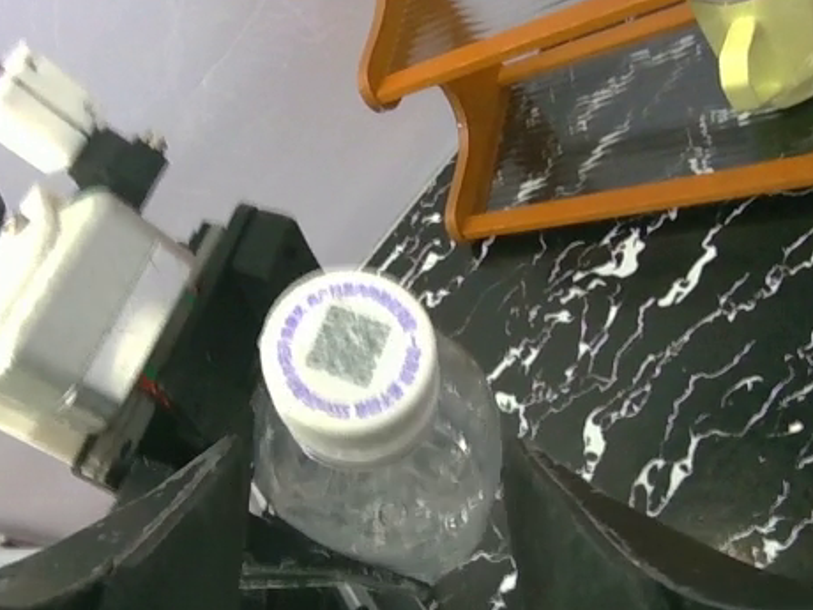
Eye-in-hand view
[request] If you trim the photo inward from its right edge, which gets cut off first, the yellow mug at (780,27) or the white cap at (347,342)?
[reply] The yellow mug
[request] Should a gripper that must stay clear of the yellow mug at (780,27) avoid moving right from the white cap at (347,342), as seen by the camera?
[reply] Yes
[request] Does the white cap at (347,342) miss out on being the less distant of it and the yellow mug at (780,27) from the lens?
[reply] No
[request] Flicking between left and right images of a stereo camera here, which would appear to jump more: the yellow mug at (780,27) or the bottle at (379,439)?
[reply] The bottle
